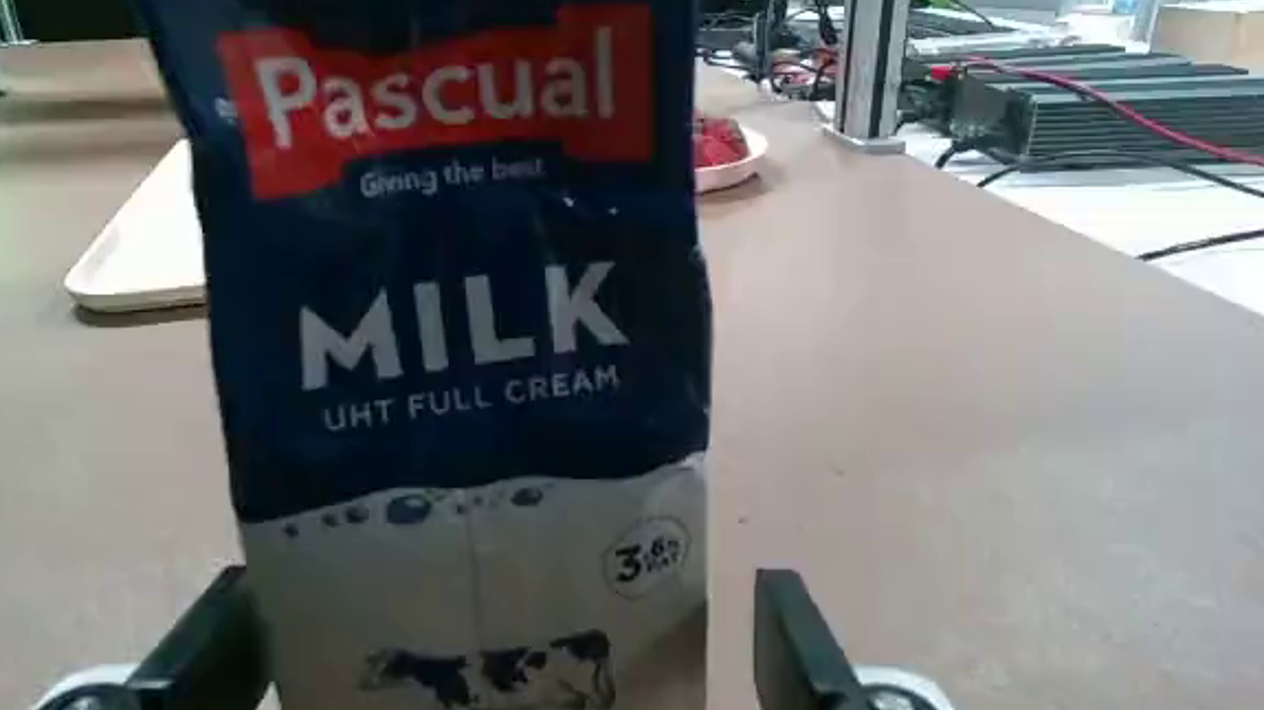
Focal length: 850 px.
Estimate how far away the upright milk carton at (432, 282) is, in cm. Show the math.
Actual span ≈ 6.5 cm
Endpoints: (211, 286), (707, 278)
Apparent span = sqrt((707 - 211)^2 + (286 - 278)^2) = 496 px
Depth = focal length * actual span / apparent span = 850 * 6.5 / 496 = 11.1 cm
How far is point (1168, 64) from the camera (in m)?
0.77
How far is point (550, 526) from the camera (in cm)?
12.4
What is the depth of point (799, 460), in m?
0.31
